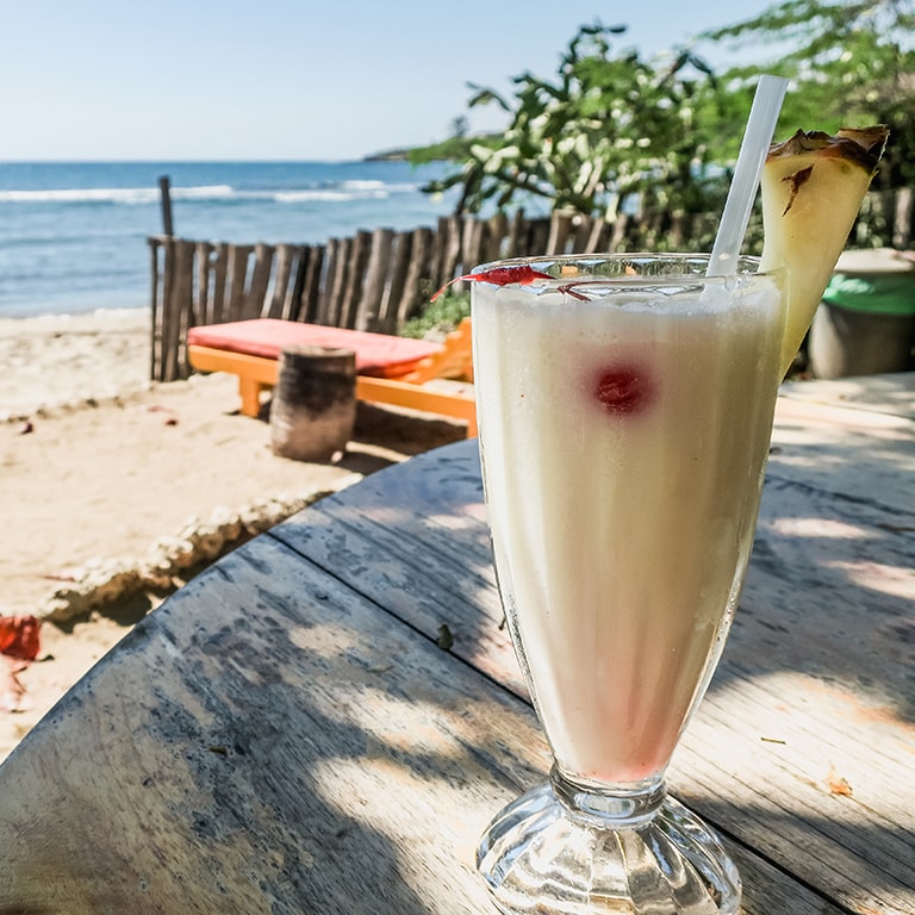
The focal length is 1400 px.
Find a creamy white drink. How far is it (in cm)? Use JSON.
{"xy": [623, 496], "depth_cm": 39.7}
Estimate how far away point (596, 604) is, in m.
0.40
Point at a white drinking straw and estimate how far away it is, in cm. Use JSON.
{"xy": [748, 174], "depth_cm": 39.3}
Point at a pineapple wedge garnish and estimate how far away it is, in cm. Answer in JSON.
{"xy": [813, 213], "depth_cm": 39.3}
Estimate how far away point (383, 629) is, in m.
0.48
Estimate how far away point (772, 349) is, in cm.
40.2
